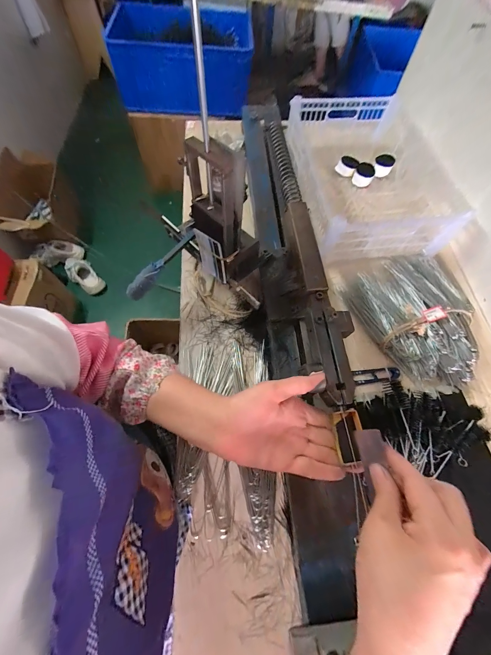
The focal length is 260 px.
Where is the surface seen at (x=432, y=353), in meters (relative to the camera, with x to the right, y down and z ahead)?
(0.323, 0.045, 0.452)

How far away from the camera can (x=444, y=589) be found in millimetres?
158

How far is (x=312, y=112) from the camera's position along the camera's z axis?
0.608 m

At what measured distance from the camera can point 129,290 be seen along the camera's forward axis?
43.7 centimetres

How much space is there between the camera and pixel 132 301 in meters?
1.594

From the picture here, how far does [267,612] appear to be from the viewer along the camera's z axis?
0.332 m

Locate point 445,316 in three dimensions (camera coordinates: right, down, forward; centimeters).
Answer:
(35.0, -2.0, 45.8)

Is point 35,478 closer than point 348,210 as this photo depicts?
Yes

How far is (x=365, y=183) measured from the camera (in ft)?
2.071

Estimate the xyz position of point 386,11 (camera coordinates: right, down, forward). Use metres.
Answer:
(0.584, -1.306, 1.081)

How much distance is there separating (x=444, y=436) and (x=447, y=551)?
0.991ft

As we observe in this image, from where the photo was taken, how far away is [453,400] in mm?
437

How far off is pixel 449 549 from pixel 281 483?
0.258 meters

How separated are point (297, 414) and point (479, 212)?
21.60 inches

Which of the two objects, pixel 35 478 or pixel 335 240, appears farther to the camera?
pixel 335 240

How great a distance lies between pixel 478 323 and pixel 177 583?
0.678m

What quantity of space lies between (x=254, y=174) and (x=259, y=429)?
71.1 cm

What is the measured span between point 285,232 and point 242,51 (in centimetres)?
102.2

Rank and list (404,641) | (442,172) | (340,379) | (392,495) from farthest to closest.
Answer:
(442,172) > (340,379) > (392,495) > (404,641)

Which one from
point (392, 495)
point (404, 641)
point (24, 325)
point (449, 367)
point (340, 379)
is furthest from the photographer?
point (449, 367)

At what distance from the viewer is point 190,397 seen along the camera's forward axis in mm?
287

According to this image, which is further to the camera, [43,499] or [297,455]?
[297,455]

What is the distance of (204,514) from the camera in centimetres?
37.0
